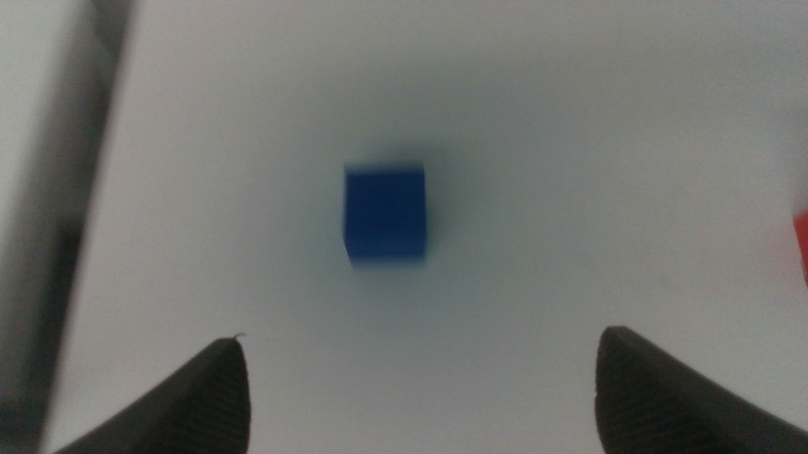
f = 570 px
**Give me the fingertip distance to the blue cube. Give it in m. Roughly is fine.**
Around 0.22 m, I'd say.

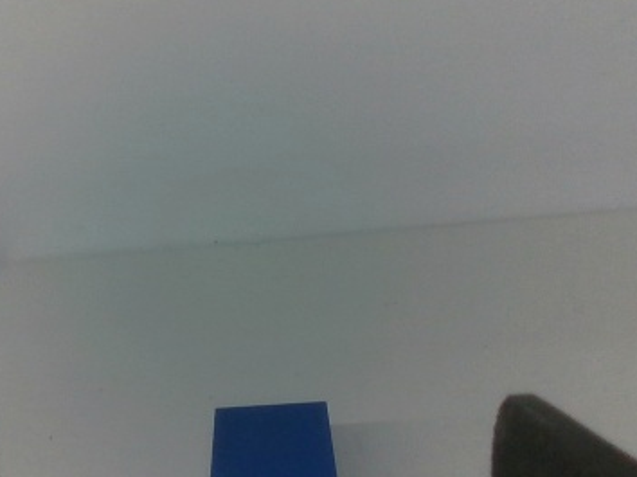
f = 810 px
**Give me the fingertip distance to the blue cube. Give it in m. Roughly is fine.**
Around 0.20 m, I'd say.

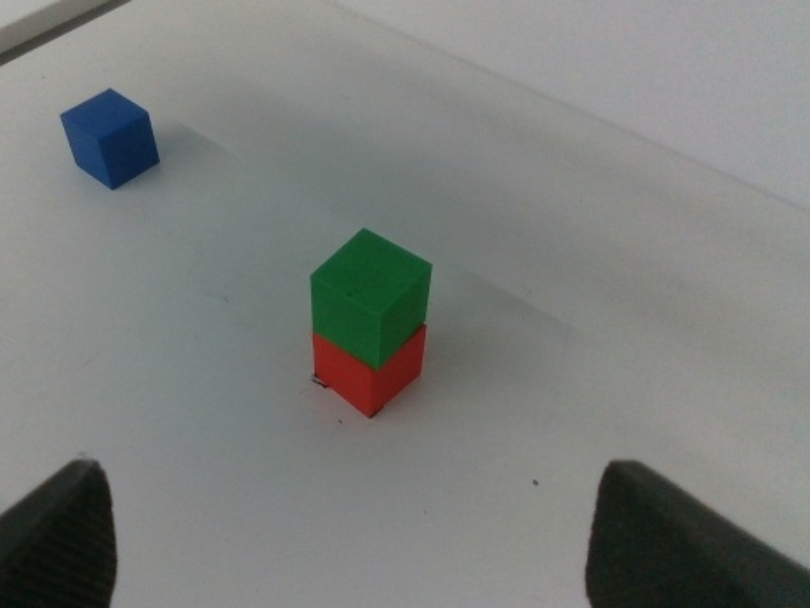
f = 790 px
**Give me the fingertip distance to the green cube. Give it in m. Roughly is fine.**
Around 0.31 m, I'd say.

